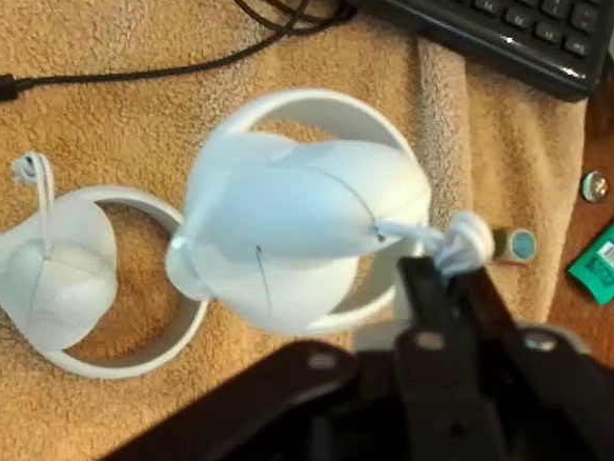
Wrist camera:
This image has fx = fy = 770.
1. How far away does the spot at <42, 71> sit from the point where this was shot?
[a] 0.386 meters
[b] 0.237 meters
a
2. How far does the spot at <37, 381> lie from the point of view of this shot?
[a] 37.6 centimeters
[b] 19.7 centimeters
a
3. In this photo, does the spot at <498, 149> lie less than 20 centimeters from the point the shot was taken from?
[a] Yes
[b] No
b
